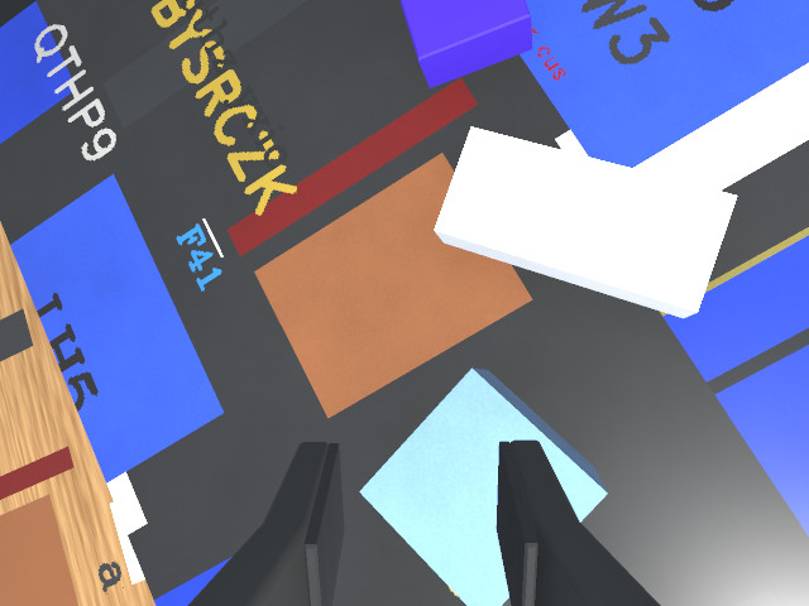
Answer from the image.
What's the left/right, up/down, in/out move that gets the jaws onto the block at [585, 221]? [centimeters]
4.9 cm to the right, 5.2 cm up, 5.7 cm forward
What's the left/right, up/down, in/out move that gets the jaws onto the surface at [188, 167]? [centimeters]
8.8 cm to the left, 6.2 cm up, 11.6 cm forward
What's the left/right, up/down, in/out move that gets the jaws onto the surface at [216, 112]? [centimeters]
7.7 cm to the left, 8.2 cm up, 12.3 cm forward
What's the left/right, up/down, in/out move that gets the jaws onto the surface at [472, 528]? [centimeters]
1.3 cm to the right, 1.6 cm down, 0.6 cm forward
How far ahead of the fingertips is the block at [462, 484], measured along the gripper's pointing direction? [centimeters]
about 1.1 cm
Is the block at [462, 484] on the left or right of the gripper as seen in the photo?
right
